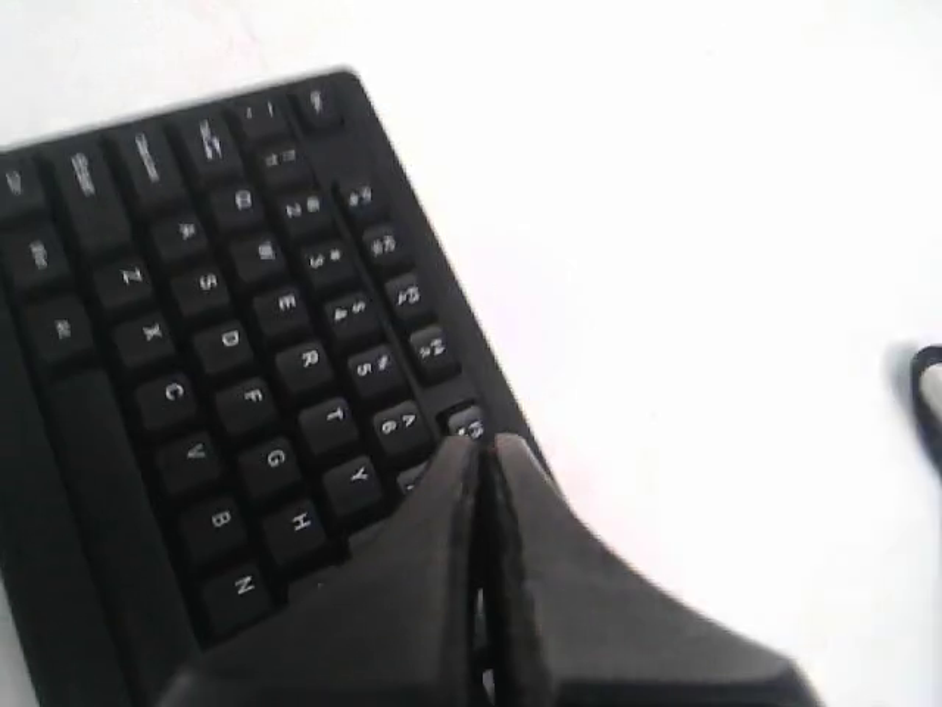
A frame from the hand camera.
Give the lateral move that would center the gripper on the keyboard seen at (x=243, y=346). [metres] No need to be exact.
left: 0.07
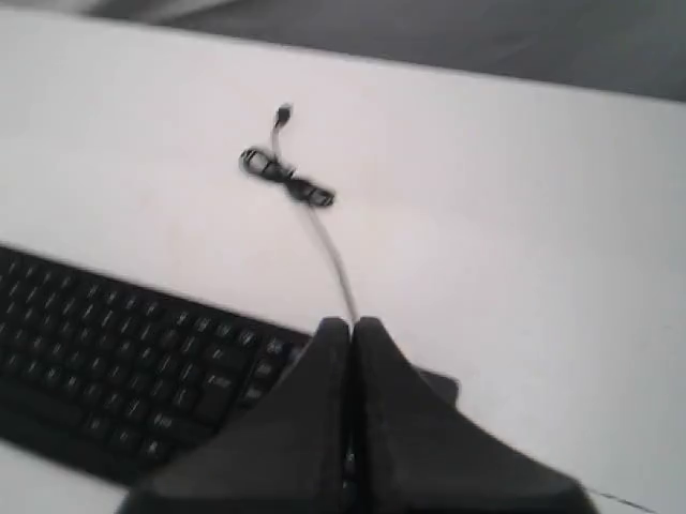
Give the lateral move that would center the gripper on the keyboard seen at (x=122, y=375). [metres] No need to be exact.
left: 0.16
